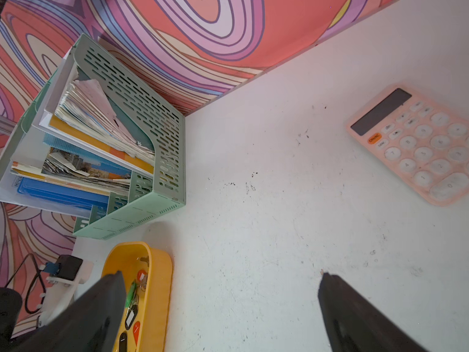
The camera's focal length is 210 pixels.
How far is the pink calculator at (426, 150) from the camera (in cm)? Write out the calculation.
Physical span ≈ 9.8 cm
Opposite edges: (408, 184), (450, 110)
Span in the image = √((450 − 408)² + (184 − 110)²) = 85 px
Depth = focal length × physical span / span in the image = 210 × 9.8 / 85 = 24.2 cm
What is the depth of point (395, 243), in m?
0.240
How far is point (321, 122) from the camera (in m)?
0.350
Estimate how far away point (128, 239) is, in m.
0.550
